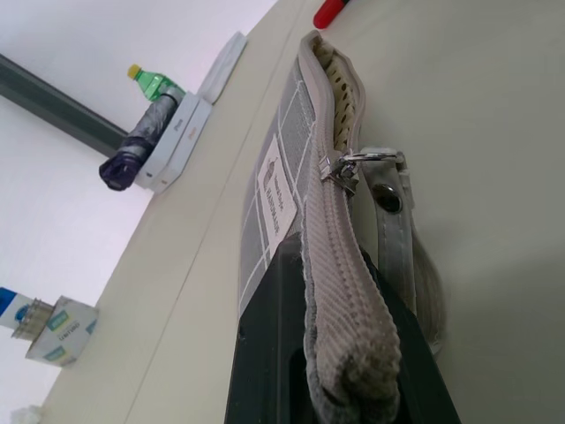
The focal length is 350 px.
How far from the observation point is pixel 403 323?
6.3 cm

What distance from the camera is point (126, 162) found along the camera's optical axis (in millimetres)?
532

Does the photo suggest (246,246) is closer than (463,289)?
No

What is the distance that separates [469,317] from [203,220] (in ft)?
0.940

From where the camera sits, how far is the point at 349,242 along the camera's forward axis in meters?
0.065

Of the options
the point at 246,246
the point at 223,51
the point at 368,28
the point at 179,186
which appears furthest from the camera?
the point at 223,51

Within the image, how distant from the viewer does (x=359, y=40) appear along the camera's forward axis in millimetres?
254

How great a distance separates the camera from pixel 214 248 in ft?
0.950

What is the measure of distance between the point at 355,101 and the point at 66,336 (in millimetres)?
520

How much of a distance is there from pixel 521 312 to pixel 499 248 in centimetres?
1.8

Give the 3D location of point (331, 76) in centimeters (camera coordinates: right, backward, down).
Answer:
(1.8, -12.8, -5.0)

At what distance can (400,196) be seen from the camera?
0.281 ft

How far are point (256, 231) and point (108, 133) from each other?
2.819 feet

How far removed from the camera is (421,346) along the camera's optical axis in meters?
0.062

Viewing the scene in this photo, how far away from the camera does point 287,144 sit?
0.140m

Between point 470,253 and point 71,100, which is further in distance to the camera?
point 71,100

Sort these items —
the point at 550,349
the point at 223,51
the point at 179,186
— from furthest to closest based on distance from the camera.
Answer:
the point at 223,51 > the point at 179,186 > the point at 550,349

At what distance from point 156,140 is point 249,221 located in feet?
1.514

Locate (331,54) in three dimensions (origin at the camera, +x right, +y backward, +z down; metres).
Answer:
(0.020, -0.140, -0.063)

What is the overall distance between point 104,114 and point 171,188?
0.508 m

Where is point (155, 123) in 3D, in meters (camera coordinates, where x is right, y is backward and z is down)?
(-0.206, -0.578, -0.146)

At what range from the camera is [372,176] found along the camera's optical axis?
81 millimetres

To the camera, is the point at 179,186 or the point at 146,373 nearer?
the point at 146,373
